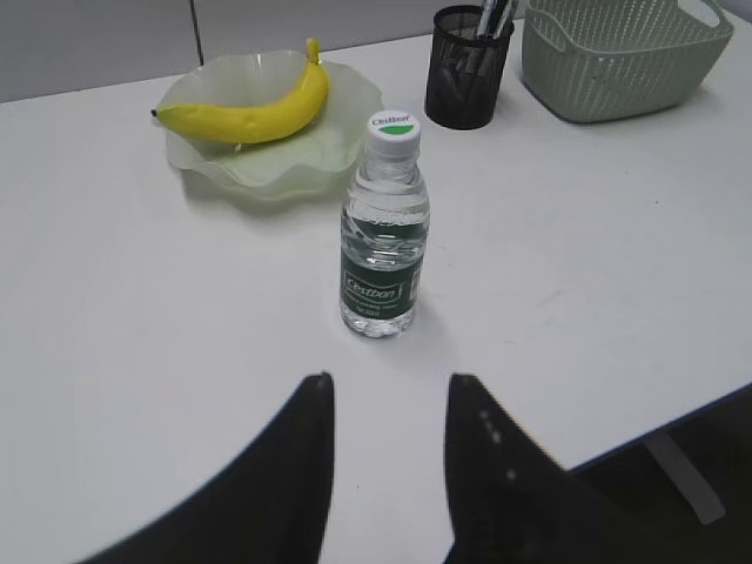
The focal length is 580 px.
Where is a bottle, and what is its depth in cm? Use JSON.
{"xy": [384, 210], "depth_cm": 35.0}
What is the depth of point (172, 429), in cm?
37.7
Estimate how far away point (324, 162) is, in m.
0.578
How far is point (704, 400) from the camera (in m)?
0.415
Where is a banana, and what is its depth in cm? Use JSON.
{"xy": [254, 123], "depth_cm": 56.0}
